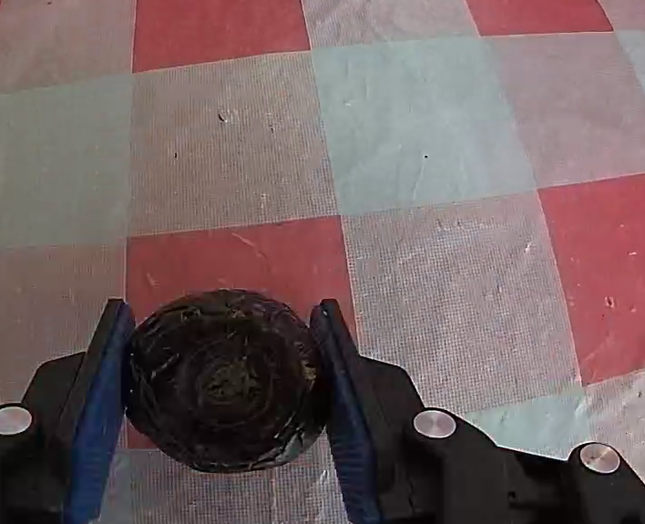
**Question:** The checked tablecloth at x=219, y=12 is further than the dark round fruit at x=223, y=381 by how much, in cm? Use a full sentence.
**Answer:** Subtracting the depth of the dark round fruit at x=223, y=381 from that of the checked tablecloth at x=219, y=12 gives 7.0 cm.

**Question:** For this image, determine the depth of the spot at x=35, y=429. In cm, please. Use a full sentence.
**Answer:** The spot at x=35, y=429 has a depth from the camera of 7.1 cm.

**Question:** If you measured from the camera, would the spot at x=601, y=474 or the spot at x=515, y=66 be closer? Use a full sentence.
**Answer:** In this photo, of the spot at x=601, y=474 and the spot at x=515, y=66, the one closer to the camera is the spot at x=601, y=474.

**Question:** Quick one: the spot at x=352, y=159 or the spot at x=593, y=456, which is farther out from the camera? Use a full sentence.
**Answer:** Between the spot at x=352, y=159 and the spot at x=593, y=456, the one that lies farther from the camera is the spot at x=352, y=159.

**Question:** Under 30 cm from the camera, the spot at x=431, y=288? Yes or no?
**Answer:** yes

